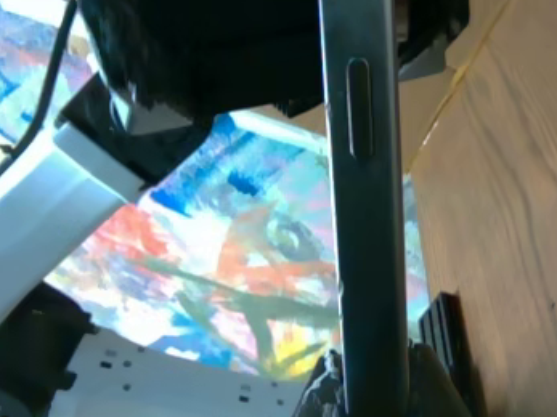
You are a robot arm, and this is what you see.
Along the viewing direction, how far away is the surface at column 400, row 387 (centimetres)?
It's about 6.8 centimetres away.

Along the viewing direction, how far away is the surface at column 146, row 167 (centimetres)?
It's about 27.7 centimetres away.

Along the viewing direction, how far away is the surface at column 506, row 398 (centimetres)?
It's about 45.3 centimetres away.

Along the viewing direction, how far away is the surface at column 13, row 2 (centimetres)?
It's about 85.2 centimetres away.

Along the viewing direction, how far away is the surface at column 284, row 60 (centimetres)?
It's about 16.6 centimetres away.

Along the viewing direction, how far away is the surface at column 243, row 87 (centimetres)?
It's about 16.8 centimetres away.

